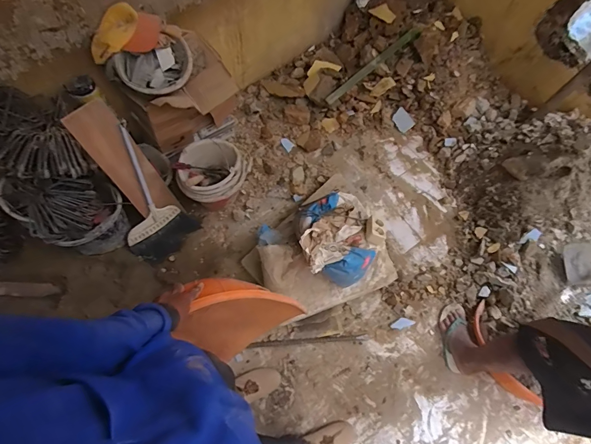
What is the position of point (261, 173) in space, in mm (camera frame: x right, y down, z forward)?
(-168, -241, 1731)

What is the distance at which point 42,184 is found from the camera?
129.1 centimetres

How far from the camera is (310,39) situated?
1.969 metres

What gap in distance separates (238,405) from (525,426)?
140.8cm

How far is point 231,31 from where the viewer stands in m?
1.597

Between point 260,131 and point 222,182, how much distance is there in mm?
529

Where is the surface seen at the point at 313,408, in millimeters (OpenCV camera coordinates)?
(69, 722, 1339)

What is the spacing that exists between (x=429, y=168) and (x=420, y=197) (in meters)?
0.195

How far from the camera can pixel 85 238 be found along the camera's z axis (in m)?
1.291

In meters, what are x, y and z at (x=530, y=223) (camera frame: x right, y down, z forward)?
(1.114, 0.006, 1.638)

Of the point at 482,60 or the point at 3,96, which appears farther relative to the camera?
the point at 482,60

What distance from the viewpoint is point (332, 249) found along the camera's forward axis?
1.171 m

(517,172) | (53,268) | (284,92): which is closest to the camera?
(53,268)

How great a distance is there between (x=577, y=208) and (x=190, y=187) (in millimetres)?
1880

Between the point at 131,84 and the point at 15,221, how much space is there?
0.766 m

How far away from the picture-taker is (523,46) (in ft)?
5.956

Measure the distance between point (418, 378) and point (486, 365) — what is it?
0.984ft

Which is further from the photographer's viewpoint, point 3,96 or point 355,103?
point 355,103

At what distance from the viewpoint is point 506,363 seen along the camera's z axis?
110.2 cm

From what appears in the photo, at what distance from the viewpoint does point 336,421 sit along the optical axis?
4.346 feet

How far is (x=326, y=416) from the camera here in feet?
4.368

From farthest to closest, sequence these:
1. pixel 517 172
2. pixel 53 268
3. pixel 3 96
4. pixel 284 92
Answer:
pixel 284 92
pixel 517 172
pixel 53 268
pixel 3 96
